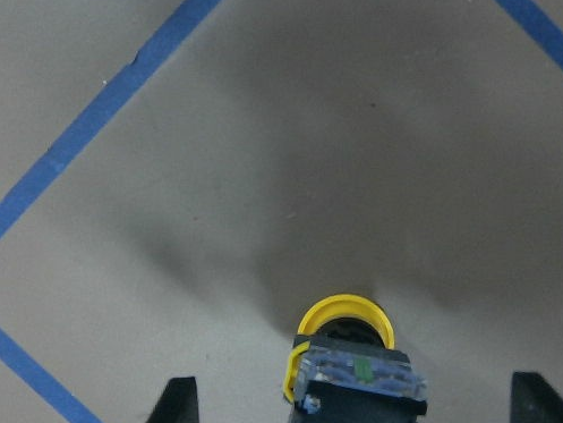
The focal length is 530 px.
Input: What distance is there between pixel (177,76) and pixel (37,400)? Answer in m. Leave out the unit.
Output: 0.145
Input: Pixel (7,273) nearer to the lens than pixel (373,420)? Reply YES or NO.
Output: NO
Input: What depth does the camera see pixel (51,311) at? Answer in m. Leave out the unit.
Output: 0.220
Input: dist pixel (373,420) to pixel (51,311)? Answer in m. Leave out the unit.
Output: 0.142
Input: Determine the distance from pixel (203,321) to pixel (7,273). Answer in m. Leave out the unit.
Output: 0.081
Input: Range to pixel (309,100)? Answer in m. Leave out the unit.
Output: 0.203
